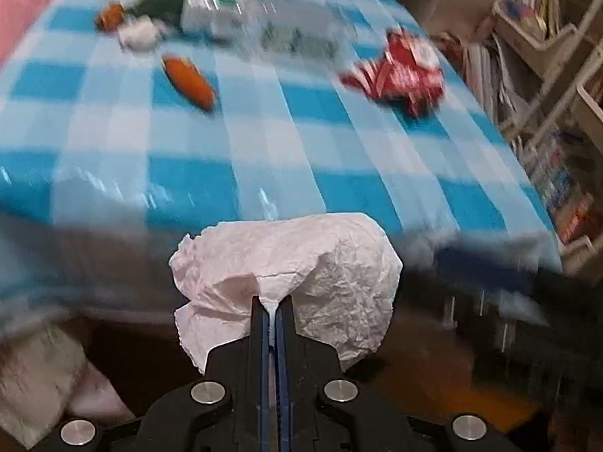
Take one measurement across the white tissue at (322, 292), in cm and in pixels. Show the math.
True size: about 7.2 cm
Opposite edges: (188, 303), (397, 286)
Size in the image = sqrt((397 - 188)^2 + (303 - 286)^2) = 210 px
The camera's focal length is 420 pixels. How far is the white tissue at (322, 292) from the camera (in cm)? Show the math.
Distance from the camera = focal length * true size / size in the image = 420 * 7.2 / 210 = 14.4 cm
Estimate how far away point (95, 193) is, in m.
0.22
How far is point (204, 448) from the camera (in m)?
0.07
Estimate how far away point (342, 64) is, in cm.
41.4
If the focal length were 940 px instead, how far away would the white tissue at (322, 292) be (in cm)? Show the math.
Distance from the camera = focal length * true size / size in the image = 940 * 7.2 / 210 = 32.2 cm
